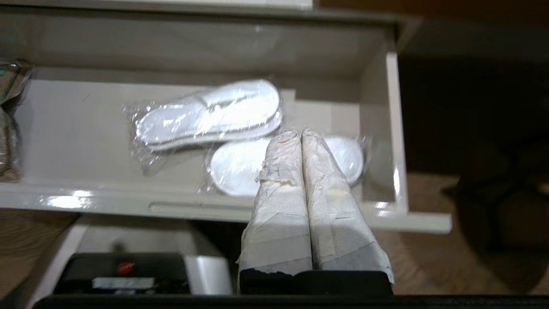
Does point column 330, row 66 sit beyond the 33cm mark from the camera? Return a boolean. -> True
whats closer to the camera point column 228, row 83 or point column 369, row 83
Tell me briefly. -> It's point column 369, row 83.
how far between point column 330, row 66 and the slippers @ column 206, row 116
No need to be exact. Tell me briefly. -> About 25cm.
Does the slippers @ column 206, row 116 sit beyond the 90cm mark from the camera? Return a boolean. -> False
